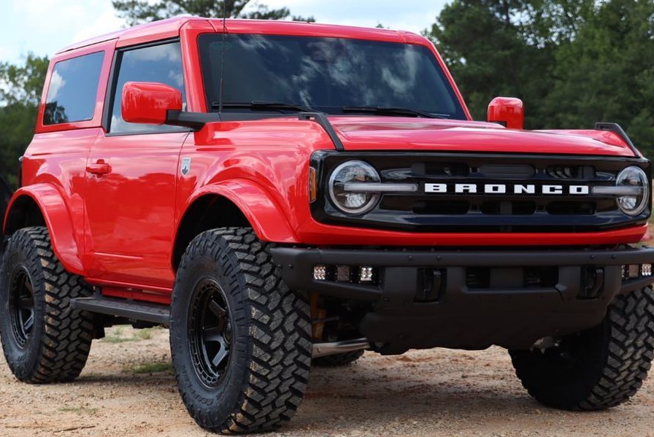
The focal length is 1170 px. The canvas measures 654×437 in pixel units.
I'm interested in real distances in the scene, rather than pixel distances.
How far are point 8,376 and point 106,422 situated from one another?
228cm

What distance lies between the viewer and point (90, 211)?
23.5 ft

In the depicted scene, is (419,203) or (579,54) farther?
(579,54)

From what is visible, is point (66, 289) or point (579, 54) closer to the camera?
point (66, 289)

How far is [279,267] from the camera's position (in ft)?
17.0

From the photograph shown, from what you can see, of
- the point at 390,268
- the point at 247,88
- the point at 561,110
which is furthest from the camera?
the point at 561,110

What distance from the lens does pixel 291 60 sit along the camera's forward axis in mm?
6564

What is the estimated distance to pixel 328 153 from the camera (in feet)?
16.5

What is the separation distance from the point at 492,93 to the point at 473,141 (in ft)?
190

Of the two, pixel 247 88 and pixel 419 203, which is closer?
pixel 419 203

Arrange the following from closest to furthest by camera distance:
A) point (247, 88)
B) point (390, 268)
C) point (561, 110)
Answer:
point (390, 268) → point (247, 88) → point (561, 110)

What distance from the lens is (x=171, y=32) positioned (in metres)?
6.77

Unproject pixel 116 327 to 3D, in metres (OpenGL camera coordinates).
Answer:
(-2.16, -1.11, -12.02)

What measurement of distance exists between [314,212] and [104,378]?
3.52 meters

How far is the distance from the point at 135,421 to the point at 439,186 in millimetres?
2138

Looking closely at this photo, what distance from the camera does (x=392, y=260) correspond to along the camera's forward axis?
16.4 feet

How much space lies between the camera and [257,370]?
524cm

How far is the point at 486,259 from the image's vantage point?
5126mm

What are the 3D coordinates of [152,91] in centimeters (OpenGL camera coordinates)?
(-89, 64, -594)

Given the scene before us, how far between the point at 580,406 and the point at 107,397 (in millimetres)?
2750

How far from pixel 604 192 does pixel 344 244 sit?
1.28 meters

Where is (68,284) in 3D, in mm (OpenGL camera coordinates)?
(-1650, -419, -7475)

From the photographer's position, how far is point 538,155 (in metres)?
5.33
